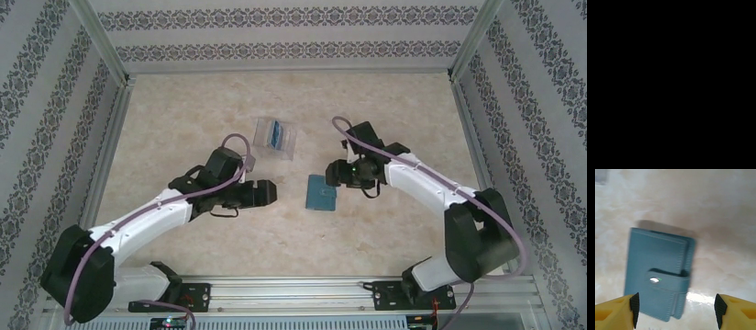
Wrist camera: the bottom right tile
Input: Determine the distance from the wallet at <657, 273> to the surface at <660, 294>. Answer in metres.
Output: 0.028 metres
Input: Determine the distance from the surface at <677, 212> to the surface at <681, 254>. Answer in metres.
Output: 0.049 metres
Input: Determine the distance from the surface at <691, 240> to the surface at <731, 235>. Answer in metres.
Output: 0.043 metres
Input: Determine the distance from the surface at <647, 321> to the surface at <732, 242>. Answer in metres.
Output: 0.158 metres
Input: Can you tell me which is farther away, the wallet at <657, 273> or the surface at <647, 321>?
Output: the surface at <647, 321>
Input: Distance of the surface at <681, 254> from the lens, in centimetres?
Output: 14.3 centimetres
